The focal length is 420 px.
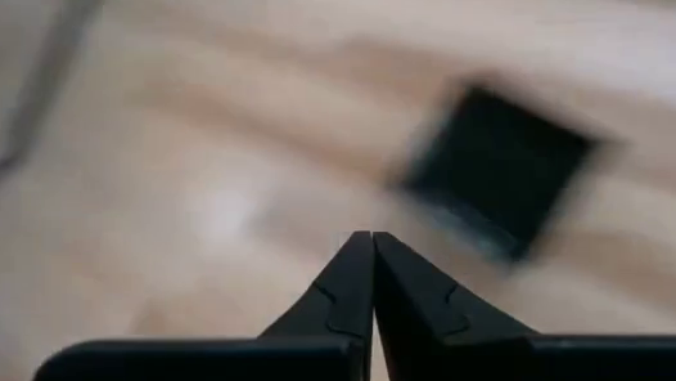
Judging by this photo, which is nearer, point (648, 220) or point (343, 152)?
point (648, 220)

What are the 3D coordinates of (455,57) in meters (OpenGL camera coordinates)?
(0.055, 0.062, -0.193)

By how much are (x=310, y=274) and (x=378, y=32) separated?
124mm

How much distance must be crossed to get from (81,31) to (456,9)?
245 mm

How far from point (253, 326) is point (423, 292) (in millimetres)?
156

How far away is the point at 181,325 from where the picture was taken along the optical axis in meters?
0.222

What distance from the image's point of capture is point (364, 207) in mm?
198

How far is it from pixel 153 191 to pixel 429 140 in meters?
0.157

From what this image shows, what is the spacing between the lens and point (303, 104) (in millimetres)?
215

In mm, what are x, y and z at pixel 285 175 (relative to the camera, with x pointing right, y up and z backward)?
(-27, 8, -213)

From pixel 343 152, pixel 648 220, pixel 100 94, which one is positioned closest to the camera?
pixel 648 220

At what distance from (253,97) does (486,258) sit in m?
0.143

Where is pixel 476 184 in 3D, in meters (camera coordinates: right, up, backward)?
(0.059, 0.003, -0.178)

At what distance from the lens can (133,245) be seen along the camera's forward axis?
239mm

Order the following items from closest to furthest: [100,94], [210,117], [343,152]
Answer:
[343,152] < [210,117] < [100,94]

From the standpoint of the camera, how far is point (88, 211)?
253mm

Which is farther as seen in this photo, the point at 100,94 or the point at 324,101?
the point at 100,94

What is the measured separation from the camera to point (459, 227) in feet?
0.600

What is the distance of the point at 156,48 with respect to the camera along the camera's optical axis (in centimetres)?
25.3

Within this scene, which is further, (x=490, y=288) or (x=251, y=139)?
(x=251, y=139)

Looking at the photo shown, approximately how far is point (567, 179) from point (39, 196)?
0.998 ft

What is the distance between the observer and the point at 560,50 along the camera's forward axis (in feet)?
0.586

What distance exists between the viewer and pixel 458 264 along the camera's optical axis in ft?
0.596
